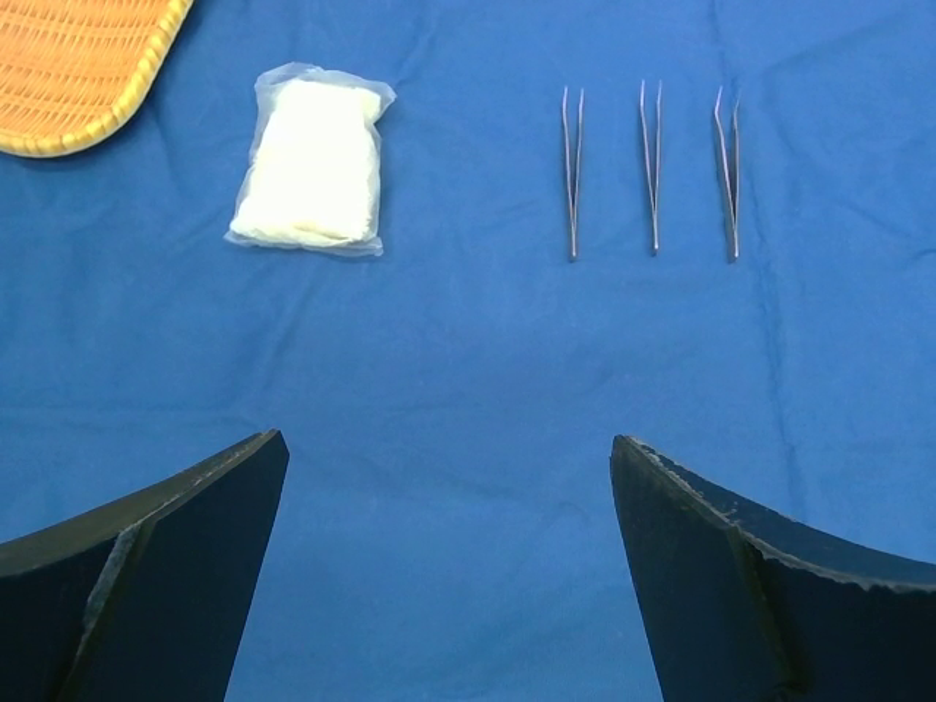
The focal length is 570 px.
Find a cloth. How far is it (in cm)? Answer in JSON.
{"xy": [449, 380], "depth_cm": 32.6}
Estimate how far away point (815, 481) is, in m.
0.313
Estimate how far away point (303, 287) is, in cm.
33.9
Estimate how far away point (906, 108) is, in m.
0.377
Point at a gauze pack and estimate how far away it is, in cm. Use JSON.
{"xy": [310, 190], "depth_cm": 32.9}
